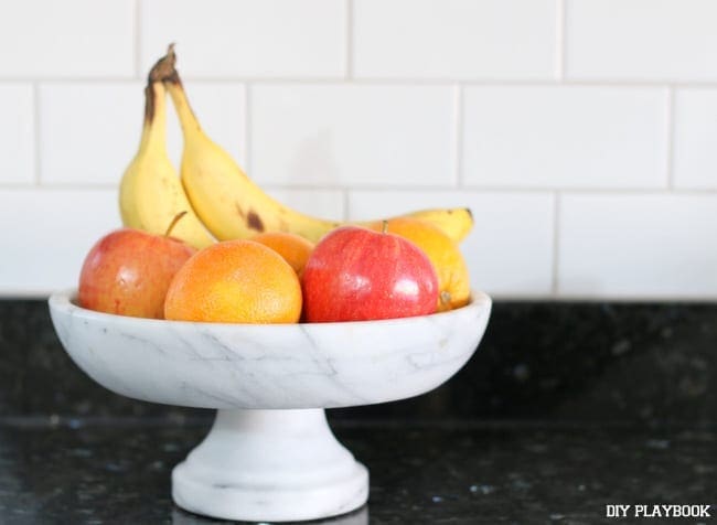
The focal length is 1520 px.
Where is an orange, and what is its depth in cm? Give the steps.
Pixel: (235, 286)
Edge pixels: (169, 288), (300, 285)
Size in the image = sqrt((300 - 169)**2 + (288 - 285)**2) = 131 px
Real size ~ 7.2 cm
Depth = focal length * real size / size in the image = 1520 * 7.2 / 131 = 83.5 cm
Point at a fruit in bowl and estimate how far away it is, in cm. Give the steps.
Pixel: (367, 278)
Edge pixels: (302, 277), (437, 278)
Size in the image = sqrt((437 - 302)**2 + (278 - 277)**2) = 135 px
Real size ~ 7.5 cm
Depth = focal length * real size / size in the image = 1520 * 7.5 / 135 = 84.4 cm
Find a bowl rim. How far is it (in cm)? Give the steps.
Pixel: (91, 314)
Edge pixels: (51, 311), (491, 304)
Size in the image = sqrt((491 - 51)**2 + (311 - 304)**2) = 440 px
Real size ~ 25.9 cm
Depth = focal length * real size / size in the image = 1520 * 25.9 / 440 = 89.5 cm
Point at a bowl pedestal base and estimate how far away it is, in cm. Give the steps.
Pixel: (269, 468)
Edge pixels: (172, 472), (366, 470)
Size in the image = sqrt((366 - 172)**2 + (472 - 470)**2) = 194 px
Real size ~ 11.5 cm
Depth = focal length * real size / size in the image = 1520 * 11.5 / 194 = 90.1 cm
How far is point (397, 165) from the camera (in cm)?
113.1
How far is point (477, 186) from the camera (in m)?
1.133
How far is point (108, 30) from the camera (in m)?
1.127
